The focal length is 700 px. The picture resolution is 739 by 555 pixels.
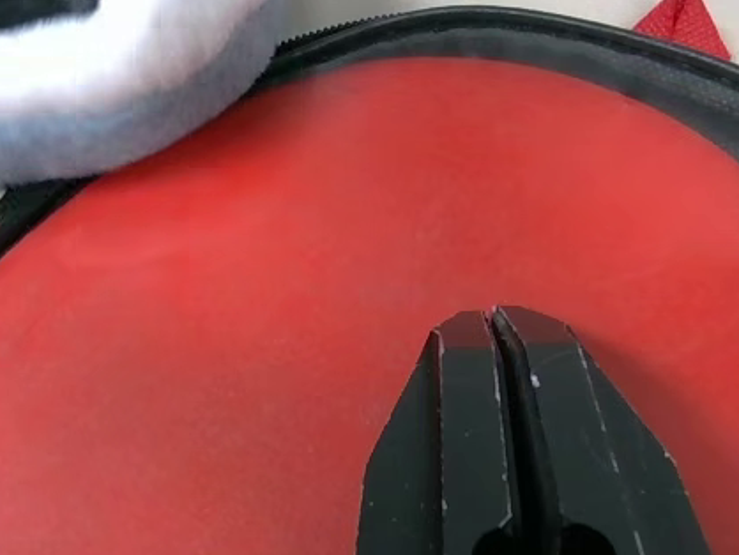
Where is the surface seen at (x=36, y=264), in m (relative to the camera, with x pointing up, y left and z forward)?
(0.002, 0.058, 0.124)

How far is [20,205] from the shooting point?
0.413 feet

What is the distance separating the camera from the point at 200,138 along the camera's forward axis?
0.128 metres

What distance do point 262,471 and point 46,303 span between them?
0.049 meters

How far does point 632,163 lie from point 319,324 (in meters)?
0.061

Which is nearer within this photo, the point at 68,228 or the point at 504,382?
the point at 504,382

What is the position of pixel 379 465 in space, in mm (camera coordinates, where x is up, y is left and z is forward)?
(-19, -1, 70)

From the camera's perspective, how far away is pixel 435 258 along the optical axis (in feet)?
0.378

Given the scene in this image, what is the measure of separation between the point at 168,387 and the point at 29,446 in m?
0.023

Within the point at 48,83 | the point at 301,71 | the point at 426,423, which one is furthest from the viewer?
the point at 301,71

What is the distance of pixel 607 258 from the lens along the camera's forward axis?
11.0cm

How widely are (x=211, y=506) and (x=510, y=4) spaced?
13.0cm

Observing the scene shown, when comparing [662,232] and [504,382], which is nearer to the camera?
[504,382]

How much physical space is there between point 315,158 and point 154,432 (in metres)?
0.054

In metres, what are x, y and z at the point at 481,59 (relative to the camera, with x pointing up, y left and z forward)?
(0.043, -0.022, 0.136)

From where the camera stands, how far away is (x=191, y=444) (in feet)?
0.351

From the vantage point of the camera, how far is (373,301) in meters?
0.113

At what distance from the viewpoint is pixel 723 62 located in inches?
4.90

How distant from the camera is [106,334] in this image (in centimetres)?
11.8

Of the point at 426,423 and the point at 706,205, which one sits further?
the point at 706,205

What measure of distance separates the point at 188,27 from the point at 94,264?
4.5 cm

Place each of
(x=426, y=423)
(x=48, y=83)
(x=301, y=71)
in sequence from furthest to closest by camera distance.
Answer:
(x=301, y=71)
(x=48, y=83)
(x=426, y=423)

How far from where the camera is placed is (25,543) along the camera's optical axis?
0.342 feet
